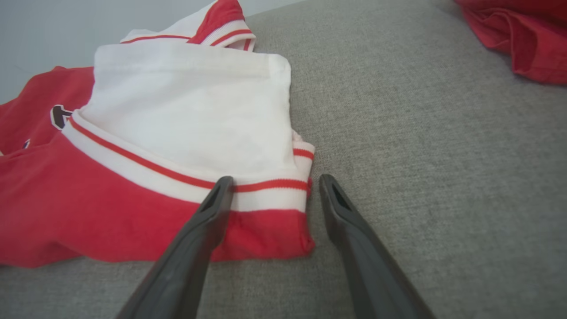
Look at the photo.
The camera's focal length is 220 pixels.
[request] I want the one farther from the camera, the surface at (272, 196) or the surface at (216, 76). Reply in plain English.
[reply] The surface at (216, 76) is more distant.
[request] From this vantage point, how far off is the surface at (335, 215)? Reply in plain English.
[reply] Its depth is about 82 millimeters.
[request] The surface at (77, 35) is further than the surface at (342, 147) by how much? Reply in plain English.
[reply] Depth difference is 345 millimeters.
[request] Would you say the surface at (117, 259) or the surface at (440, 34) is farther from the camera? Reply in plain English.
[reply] Probably the surface at (440, 34).
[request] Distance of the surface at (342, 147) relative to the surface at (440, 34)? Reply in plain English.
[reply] Best guess: 123 millimeters.
